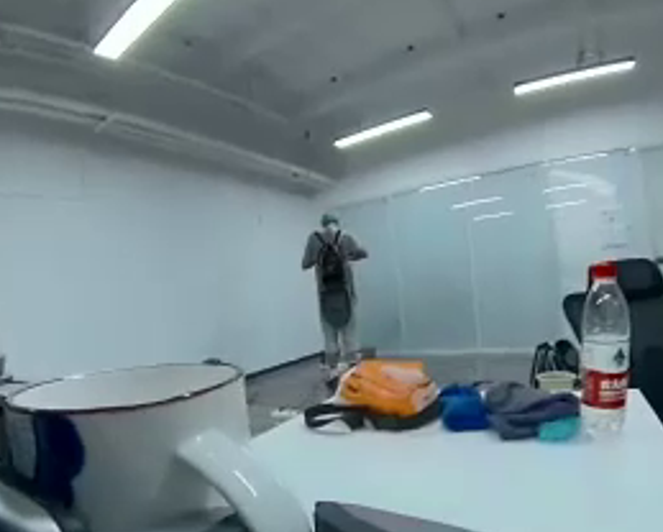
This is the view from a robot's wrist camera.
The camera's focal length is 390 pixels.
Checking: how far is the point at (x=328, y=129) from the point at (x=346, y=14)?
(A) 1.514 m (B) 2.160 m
(B) 2.160 m
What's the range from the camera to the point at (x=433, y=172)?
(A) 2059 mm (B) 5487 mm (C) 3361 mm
(B) 5487 mm
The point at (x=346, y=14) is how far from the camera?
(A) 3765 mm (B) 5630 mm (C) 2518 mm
(A) 3765 mm
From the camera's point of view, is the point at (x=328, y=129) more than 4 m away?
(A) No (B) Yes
(B) Yes
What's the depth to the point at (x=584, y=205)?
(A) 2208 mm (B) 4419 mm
(B) 4419 mm
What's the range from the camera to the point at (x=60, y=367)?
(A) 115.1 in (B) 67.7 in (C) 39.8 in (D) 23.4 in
(A) 115.1 in
